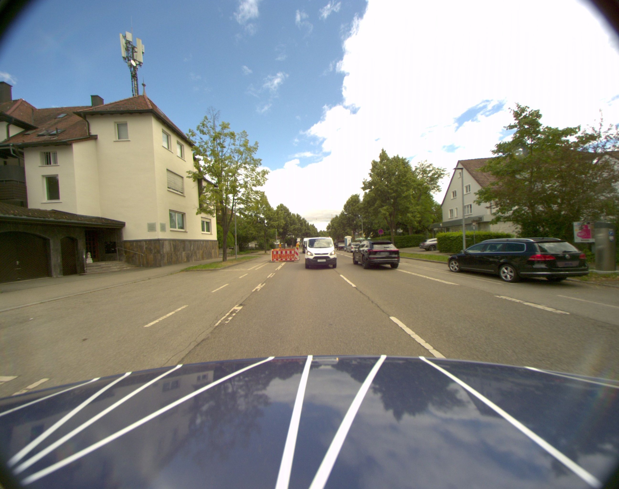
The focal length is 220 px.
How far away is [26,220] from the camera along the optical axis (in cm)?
994

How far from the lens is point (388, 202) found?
73.9 feet

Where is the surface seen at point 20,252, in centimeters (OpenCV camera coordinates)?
(-1476, 30, 1104)

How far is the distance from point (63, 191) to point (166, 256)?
684cm

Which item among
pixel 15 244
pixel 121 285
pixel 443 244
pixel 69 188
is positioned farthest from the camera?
pixel 443 244

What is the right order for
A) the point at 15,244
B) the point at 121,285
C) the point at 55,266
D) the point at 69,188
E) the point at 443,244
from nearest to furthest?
the point at 121,285
the point at 15,244
the point at 55,266
the point at 69,188
the point at 443,244

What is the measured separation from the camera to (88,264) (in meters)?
13.7

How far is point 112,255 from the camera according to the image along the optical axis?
15178 millimetres

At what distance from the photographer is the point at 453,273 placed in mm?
10199

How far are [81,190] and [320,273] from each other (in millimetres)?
16230

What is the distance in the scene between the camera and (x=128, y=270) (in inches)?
564

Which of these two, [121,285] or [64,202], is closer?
[121,285]

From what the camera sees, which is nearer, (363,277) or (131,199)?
(363,277)

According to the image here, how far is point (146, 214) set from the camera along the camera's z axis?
49.8 feet

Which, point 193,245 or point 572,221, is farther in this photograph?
point 193,245

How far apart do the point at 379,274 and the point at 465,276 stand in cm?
367

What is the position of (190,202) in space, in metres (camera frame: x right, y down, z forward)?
(-10.80, -3.97, 19.49)

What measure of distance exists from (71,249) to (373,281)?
18003 mm

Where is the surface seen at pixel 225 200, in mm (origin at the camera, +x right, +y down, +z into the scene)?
(-6004, -3247, 15274)

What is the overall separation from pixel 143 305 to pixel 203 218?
17419 millimetres

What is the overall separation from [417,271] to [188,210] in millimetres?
18704

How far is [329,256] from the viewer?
14205mm

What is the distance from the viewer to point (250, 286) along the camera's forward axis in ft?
29.7
